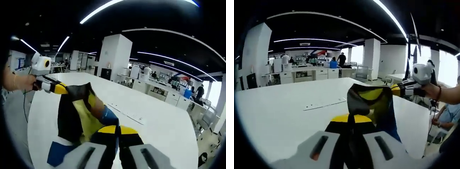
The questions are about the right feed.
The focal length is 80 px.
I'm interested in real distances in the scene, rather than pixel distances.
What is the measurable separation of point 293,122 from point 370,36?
484.9 centimetres

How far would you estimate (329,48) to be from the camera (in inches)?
232.58

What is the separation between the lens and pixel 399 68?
3.776m

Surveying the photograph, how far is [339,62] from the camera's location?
484.7cm

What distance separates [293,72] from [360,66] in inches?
100.92

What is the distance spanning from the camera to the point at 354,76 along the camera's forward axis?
2834 mm

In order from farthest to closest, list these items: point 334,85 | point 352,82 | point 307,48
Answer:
point 307,48
point 352,82
point 334,85

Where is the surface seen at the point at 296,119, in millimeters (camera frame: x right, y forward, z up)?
(-255, 283, -176)

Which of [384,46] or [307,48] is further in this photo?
[307,48]

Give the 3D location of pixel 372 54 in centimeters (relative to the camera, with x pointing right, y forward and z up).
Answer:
(149.8, 393.2, 176.7)

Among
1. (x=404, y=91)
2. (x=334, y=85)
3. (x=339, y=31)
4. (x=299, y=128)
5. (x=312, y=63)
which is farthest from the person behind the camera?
(x=312, y=63)

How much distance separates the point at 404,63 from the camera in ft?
11.235

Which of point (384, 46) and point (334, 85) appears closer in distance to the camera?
point (334, 85)

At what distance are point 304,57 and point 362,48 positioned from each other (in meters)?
4.949

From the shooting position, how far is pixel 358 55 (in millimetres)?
5534

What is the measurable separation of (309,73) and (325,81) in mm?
3755

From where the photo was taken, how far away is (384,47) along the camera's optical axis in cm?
440.4

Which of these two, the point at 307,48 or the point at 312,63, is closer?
the point at 312,63

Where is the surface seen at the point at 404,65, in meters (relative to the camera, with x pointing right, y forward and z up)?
(3.501, 3.439, 1.185)

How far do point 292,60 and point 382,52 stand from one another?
6519mm

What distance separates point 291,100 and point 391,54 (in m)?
5.378

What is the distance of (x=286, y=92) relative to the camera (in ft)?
1.704

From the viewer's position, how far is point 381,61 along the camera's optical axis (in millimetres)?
4721
